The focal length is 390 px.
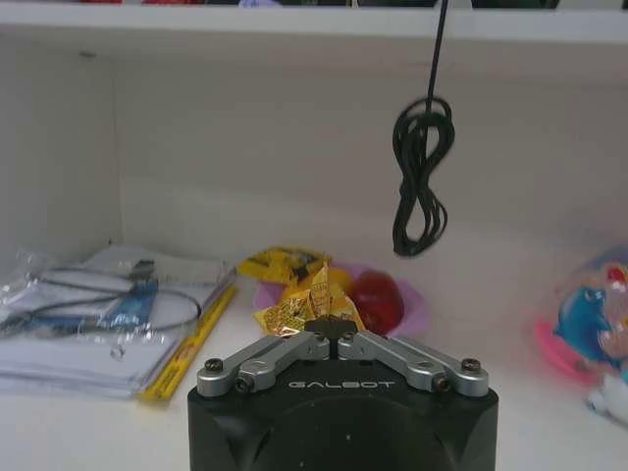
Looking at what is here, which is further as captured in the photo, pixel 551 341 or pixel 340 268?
pixel 340 268

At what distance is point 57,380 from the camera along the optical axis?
36.0 centimetres

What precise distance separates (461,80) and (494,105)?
0.05m

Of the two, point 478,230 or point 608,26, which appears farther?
point 478,230

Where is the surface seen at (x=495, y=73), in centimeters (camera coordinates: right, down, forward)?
(19.8, -17.6, 40.0)

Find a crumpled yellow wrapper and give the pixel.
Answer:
(297, 311)

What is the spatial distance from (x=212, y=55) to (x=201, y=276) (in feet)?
0.98

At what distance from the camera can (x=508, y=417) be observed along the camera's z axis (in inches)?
14.52

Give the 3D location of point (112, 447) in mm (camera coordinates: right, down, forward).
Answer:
(-155, 166, 300)

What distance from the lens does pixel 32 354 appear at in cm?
38.3

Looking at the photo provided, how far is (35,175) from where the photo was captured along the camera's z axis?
1.684 feet

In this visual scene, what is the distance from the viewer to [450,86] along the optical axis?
47.3 centimetres

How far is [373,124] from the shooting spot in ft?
1.67

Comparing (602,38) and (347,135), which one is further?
(347,135)

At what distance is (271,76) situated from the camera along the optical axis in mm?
527

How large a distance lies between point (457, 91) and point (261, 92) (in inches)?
10.30

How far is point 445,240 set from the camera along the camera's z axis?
0.53 meters

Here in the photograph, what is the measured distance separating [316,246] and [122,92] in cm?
39.6
